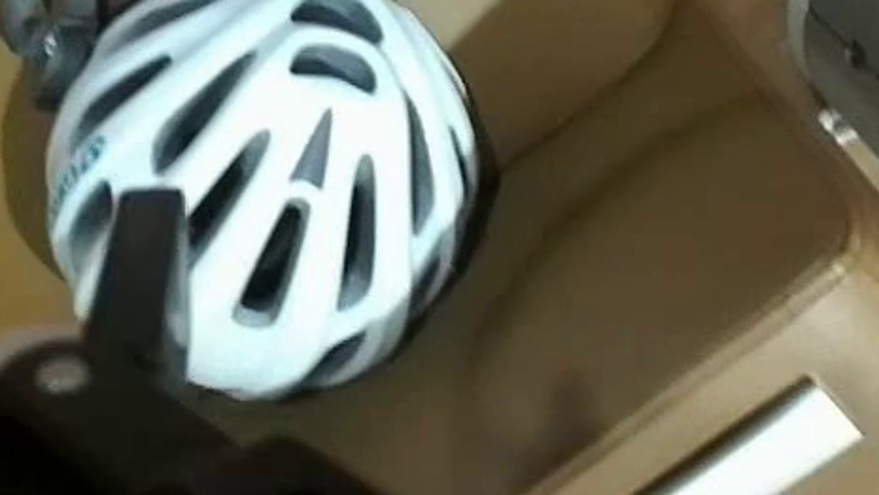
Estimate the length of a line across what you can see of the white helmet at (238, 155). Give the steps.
Real size ≈ 20.2 cm
Edges: (89, 64), (446, 282)
Size in pixels = sqrt((446 - 89)^2 + (282 - 64)^2) = 418 px
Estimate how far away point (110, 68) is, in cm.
64.7
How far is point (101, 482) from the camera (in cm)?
10.1
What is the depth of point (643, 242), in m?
0.628
